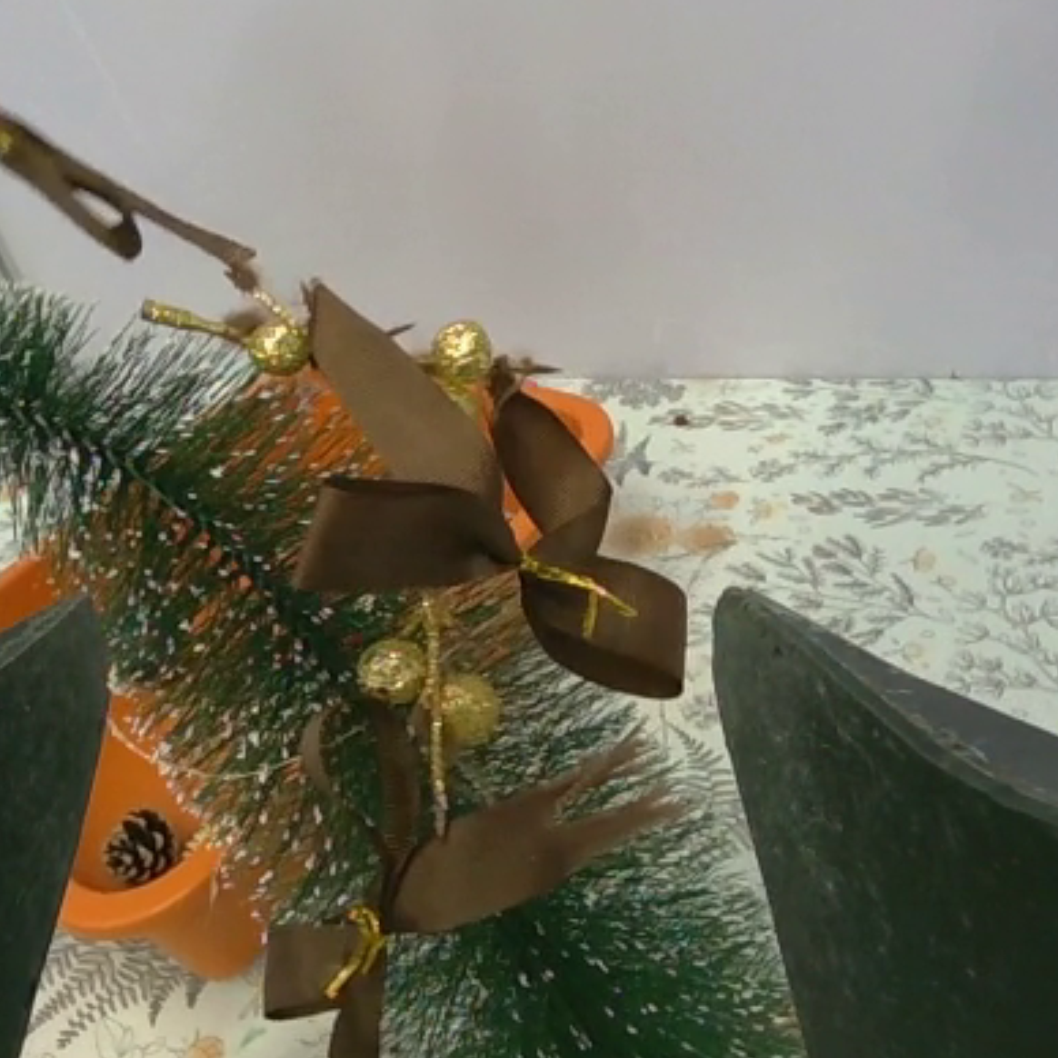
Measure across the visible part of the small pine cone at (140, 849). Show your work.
Real size ≈ 3.4 cm
Opposite edges: (115, 875), (167, 823)
Size in pixels = √((167 − 115)² + (875 − 823)²) = 74 px
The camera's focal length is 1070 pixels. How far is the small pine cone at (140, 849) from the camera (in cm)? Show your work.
Distance = focal length × real size ÷ size in pixels = 1070 × 3.4 ÷ 74 = 49.2 cm
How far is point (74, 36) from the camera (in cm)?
83.2
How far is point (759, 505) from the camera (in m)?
0.66
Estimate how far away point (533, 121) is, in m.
0.72
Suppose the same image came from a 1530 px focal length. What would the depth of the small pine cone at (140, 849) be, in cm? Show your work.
Distance = focal length × real size ÷ size in pixels = 1530 × 3.4 ÷ 74 = 70.3 cm
